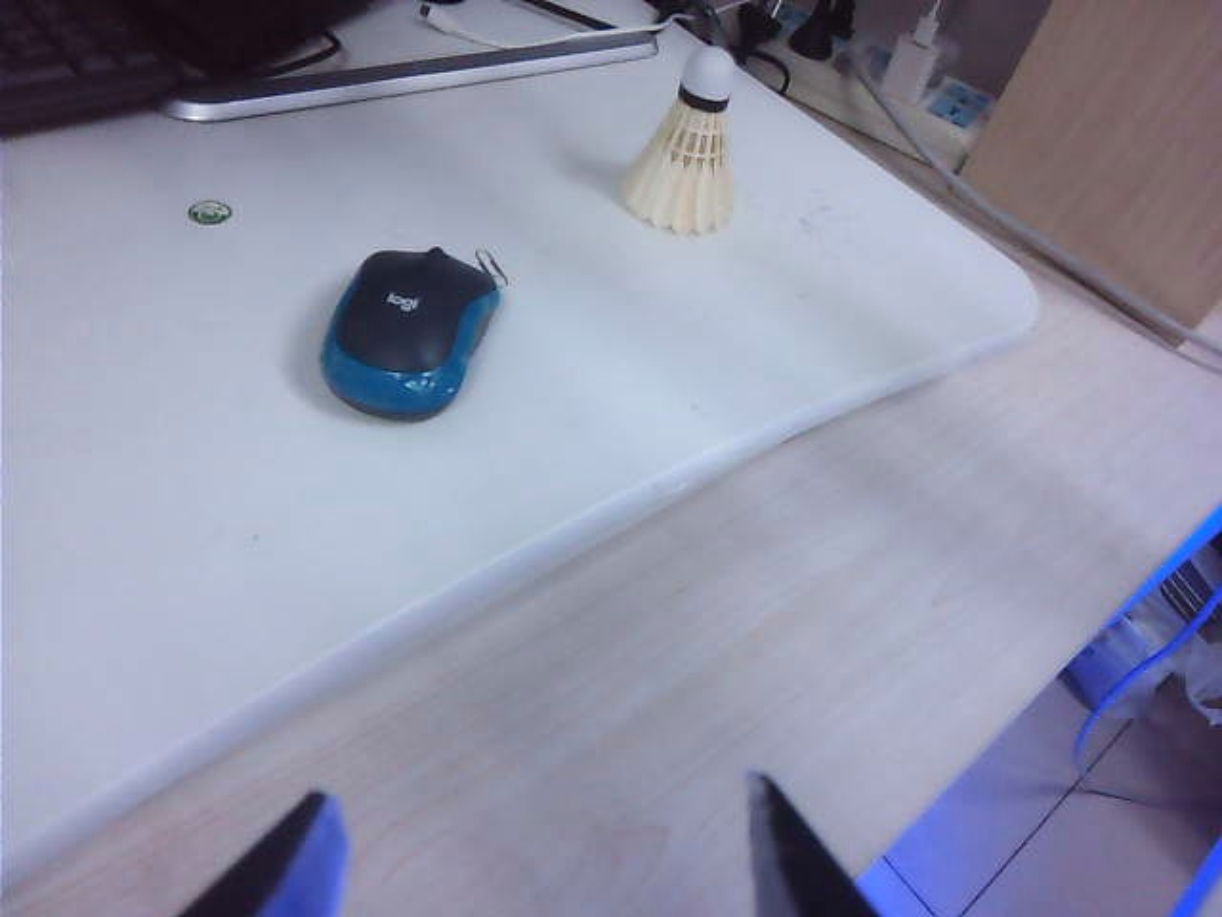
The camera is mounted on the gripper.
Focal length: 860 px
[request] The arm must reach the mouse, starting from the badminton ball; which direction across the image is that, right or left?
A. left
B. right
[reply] A
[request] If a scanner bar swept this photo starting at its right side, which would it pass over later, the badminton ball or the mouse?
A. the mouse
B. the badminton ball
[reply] A
